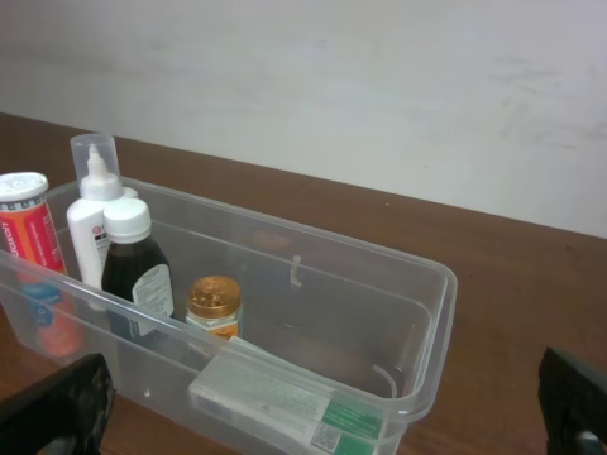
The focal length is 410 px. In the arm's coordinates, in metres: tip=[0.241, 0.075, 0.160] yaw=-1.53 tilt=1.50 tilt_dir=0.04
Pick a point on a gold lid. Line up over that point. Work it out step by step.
Gold lid: pixel (214, 302)
Spot straight below the gripper: below the picture
Error right in the picture ≈ -0.064 m
Error up in the picture ≈ 0.175 m
Picture right, in the arm's axes = (cos(yaw), sin(yaw)) = (cos(-1.53), sin(-1.53)) = (0.041, -0.999)
Picture up, in the arm's axes = (-sin(yaw), cos(yaw)) = (0.999, 0.041)
Move = error right * picture right + error up * picture up = -0.064 * (0.041, -0.999) + 0.175 * (0.999, 0.041) = (0.172, 0.071) m
Goal = tip + move = (0.241, 0.075) + (0.172, 0.071) = (0.413, 0.146) m
Length of the move = sqrt(0.172^2 + 0.071^2) = 0.186 m
Already lined up (within 0.02 m)? 0.186 >= 0.02, so no
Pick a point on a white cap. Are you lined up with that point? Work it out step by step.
White cap: pixel (127, 215)
Spot straight below the gripper: below the picture
Error right in the picture ≈ -0.123 m
Error up in the picture ≈ 0.182 m
Picture right, in the arm's axes = (cos(yaw), sin(yaw)) = (cos(-1.53), sin(-1.53)) = (0.041, -0.999)
Picture up, in the arm's axes = (-sin(yaw), cos(yaw)) = (0.999, 0.041)
Move = error right * picture right + error up * picture up = -0.123 * (0.041, -0.999) + 0.182 * (0.999, 0.041) = (0.177, 0.130) m
Goal = tip + move = (0.241, 0.075) + (0.177, 0.130) = (0.418, 0.205) m
Length of the move = sqrt(0.177^2 + 0.130^2) = 0.220 m
Lined up (within 0.02 m)? 0.220 >= 0.02, so no
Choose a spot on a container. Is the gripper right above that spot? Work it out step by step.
Container: pixel (348, 307)
Spot straight below the gripper: below the picture
Error right in the picture ≈ 0.036 m
Error up in the picture ≈ 0.177 m
Picture right, in the arm's axes = (cos(yaw), sin(yaw)) = (cos(-1.53), sin(-1.53)) = (0.041, -0.999)
Picture up, in the arm's axes = (-sin(yaw), cos(yaw)) = (0.999, 0.041)
Move = error right * picture right + error up * picture up = 0.036 * (0.041, -0.999) + 0.177 * (0.999, 0.041) = (0.178, -0.029) m
Goal = tip + move = (0.241, 0.075) + (0.178, -0.029) = (0.419, 0.046) m
Length of the move = sqrt(0.178^2 + (-0.029)^2) = 0.180 m
Lined up (within 0.02 m)? 0.180 >= 0.02, so no
